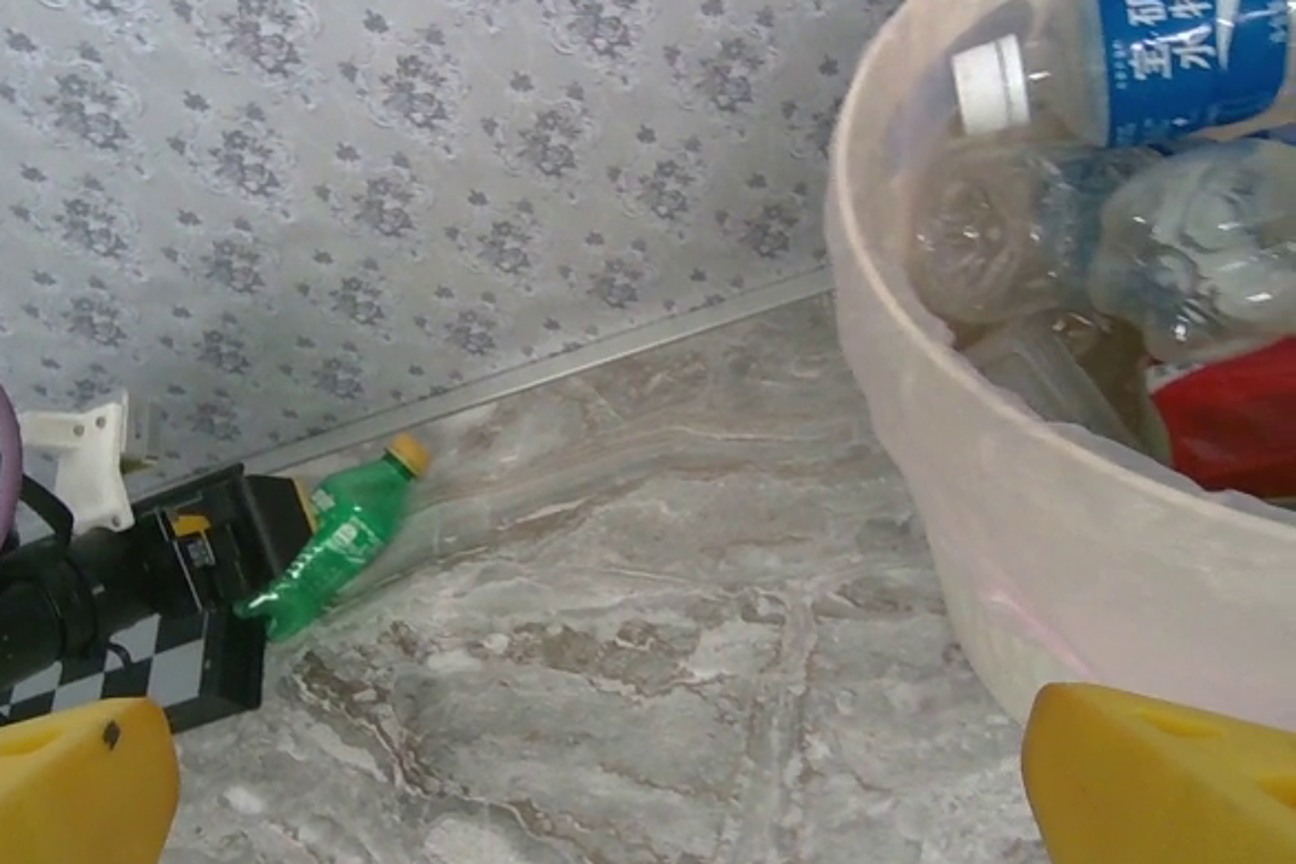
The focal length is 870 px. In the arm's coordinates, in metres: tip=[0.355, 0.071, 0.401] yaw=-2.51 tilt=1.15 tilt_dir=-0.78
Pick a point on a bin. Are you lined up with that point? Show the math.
Bin: at (1091, 566)
Where the gripper would land, going straight down: below the picture
Error right in the picture ≈ 0.077 m
Error up in the picture ≈ 0.059 m
Picture right, in the arm's axes = (cos(yaw), sin(yaw)) = (cos(-2.51), sin(-2.51)) = (-0.807, -0.590)
Picture up, in the arm's axes = (-sin(yaw), cos(yaw)) = (0.590, -0.807)
Move = error right * picture right + error up * picture up = 0.077 * (-0.807, -0.590) + 0.059 * (0.590, -0.807) = (-0.027, -0.093) m
Target = tip + move = (0.355, 0.071) + (-0.027, -0.093) = (0.328, -0.022) m
Distance to move = sqrt((-0.027)^2 + (-0.093)^2) = 0.097 m
Lined up (within 0.02 m)? 0.097 >= 0.02, so no
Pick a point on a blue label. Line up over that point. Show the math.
Blue label: at (1195, 27)
Where the gripper would land, going straight down: below the picture
Error right in the picture ≈ 0.158 m
Error up in the picture ≈ 0.214 m
Picture right, in the arm's axes = (cos(yaw), sin(yaw)) = (cos(-2.51), sin(-2.51)) = (-0.807, -0.590)
Picture up, in the arm's axes = (-sin(yaw), cos(yaw)) = (0.590, -0.807)
Move = error right * picture right + error up * picture up = 0.158 * (-0.807, -0.590) + 0.214 * (0.590, -0.807) = (-0.001, -0.266) m
Target = tip + move = (0.355, 0.071) + (-0.001, -0.266) = (0.354, -0.195) m
Distance to move = sqrt((-0.001)^2 + (-0.266)^2) = 0.266 m
Lined up already (within 0.02 m)? 0.266 >= 0.02, so no
